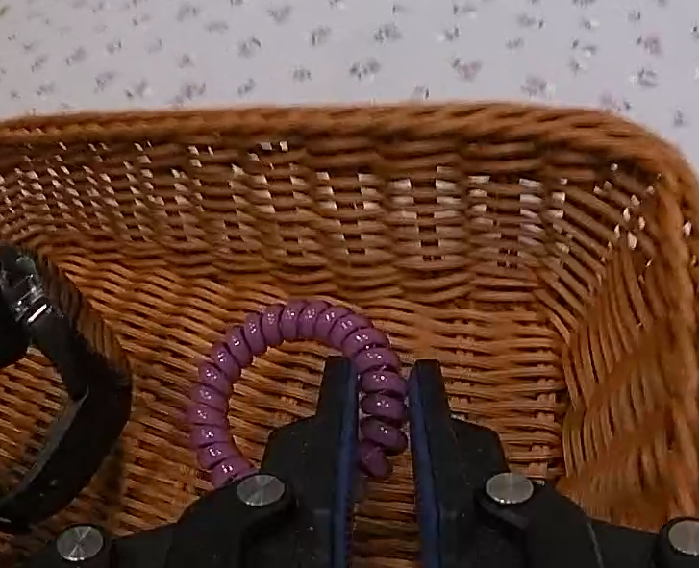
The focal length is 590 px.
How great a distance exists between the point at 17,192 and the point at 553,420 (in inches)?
8.89

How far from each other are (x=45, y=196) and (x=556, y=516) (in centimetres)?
22.6

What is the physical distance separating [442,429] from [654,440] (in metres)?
0.049

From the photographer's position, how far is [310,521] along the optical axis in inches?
3.06

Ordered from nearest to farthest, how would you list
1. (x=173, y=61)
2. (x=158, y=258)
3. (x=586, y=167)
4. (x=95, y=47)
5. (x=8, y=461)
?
(x=586, y=167) < (x=8, y=461) < (x=158, y=258) < (x=173, y=61) < (x=95, y=47)

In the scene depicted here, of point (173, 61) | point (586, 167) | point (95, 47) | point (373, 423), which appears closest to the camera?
point (373, 423)

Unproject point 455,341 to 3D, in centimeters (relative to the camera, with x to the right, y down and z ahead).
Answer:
(3.2, 1.8, 17.9)

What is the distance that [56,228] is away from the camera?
0.762ft

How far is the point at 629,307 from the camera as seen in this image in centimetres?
13.9

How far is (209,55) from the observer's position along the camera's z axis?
31.1 centimetres

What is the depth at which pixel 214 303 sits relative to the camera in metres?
0.208

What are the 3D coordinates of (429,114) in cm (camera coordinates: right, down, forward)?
(2.3, -4.8, 16.3)

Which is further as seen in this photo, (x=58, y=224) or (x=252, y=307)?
(x=58, y=224)

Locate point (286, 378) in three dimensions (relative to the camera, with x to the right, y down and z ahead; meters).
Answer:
(-0.020, 0.029, 0.182)

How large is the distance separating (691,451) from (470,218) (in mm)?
97

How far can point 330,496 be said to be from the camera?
0.082 m

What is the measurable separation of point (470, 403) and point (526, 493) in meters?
0.089

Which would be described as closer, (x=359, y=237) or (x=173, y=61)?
(x=359, y=237)

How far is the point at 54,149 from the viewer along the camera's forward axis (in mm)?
208

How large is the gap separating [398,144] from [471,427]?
0.307ft

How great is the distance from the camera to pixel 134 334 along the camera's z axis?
0.675 ft

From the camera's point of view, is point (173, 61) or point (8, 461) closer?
point (8, 461)

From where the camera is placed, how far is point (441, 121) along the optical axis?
0.160 m
